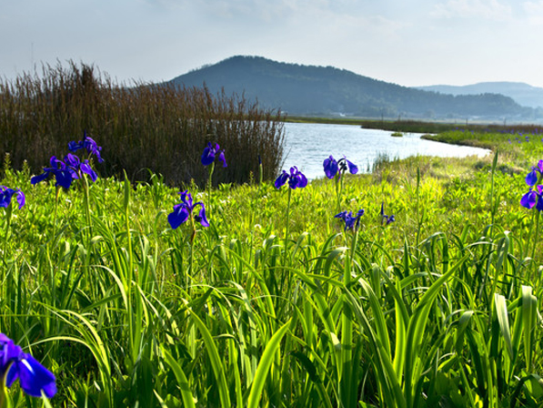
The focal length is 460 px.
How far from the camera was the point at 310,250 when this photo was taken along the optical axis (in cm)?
243

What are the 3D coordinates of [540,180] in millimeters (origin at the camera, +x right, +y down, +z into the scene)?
(1413, -123, 2268)

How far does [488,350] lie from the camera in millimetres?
1425

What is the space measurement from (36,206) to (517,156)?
12.9 meters

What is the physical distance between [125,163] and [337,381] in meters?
7.89

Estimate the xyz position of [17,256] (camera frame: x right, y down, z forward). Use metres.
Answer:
(-1.61, 0.34, 3.13)

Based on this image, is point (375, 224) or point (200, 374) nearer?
point (200, 374)

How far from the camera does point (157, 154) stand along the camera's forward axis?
8.69m

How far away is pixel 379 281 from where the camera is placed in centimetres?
169

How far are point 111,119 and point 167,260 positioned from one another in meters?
6.49

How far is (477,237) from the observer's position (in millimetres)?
2678

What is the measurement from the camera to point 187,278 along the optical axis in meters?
2.26

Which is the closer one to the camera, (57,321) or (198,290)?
(57,321)

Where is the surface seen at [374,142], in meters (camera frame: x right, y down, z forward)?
(5.37, -3.19, 23.44)

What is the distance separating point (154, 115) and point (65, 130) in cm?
154

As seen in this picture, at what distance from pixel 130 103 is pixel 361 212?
7638 mm

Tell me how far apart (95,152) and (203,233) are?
0.78m

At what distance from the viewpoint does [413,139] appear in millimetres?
27469

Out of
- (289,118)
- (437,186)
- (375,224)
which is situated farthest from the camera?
(289,118)

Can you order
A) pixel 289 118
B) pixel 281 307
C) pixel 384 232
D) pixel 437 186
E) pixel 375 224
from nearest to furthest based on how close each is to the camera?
pixel 281 307
pixel 384 232
pixel 375 224
pixel 437 186
pixel 289 118

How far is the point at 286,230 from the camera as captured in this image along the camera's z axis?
247 centimetres

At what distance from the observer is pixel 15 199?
2.37 meters

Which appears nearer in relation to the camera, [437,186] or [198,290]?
[198,290]
